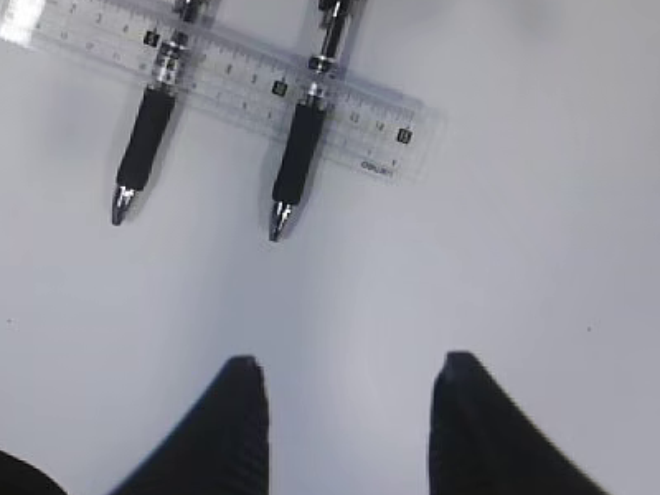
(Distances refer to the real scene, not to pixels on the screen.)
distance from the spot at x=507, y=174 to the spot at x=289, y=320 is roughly 10.4 cm
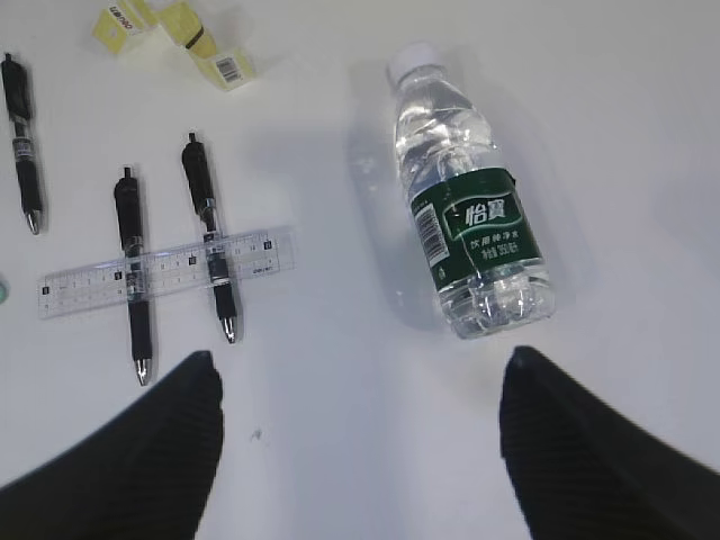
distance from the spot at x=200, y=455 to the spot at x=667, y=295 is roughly 30.0 cm
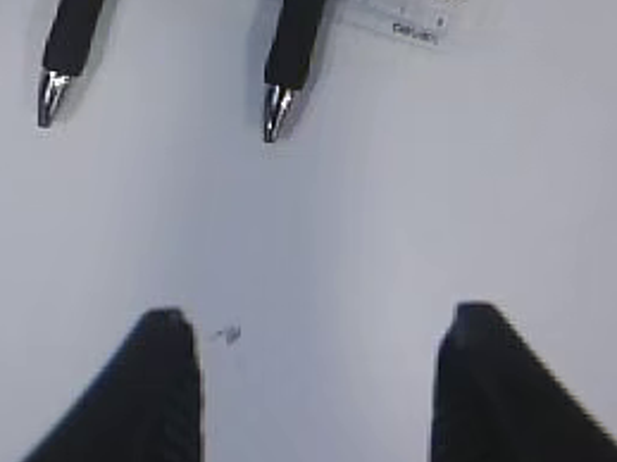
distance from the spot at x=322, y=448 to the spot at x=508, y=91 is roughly 11.4 cm
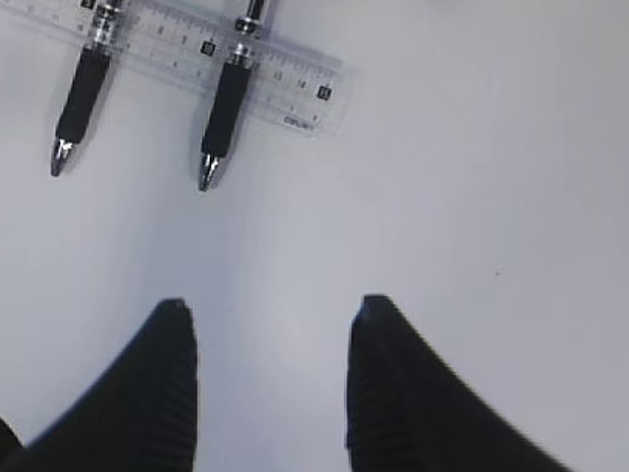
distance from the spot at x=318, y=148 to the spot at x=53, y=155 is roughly 10.9 cm
